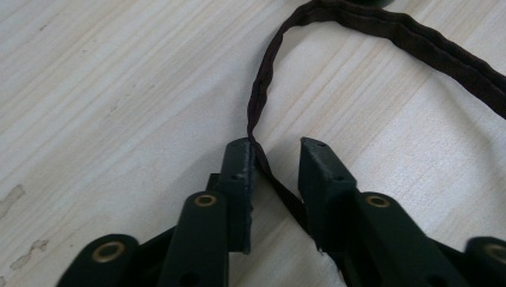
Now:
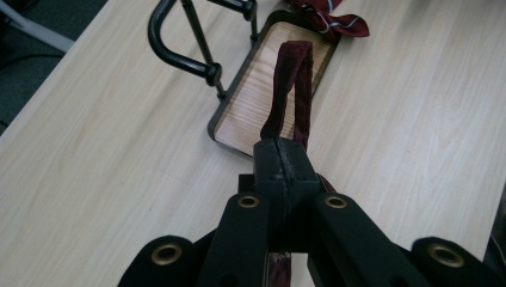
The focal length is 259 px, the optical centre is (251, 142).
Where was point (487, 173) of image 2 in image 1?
out of view
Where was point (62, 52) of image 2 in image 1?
out of view
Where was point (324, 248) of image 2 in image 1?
on the gripper
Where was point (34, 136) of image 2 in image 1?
out of view
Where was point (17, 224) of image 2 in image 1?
out of view
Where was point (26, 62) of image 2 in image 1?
out of view
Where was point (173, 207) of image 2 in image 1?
[96, 38]
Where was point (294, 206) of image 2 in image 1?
on the gripper
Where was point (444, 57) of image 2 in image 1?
out of view
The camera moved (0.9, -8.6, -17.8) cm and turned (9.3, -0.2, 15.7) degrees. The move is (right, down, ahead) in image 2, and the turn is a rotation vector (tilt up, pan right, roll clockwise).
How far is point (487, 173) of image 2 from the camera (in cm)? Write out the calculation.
In image 1: out of view, so can't triangulate
Estimated depth ≈ 28.3 cm
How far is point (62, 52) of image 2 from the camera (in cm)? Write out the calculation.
In image 1: out of view, so can't triangulate
Estimated depth ≈ 137.3 cm
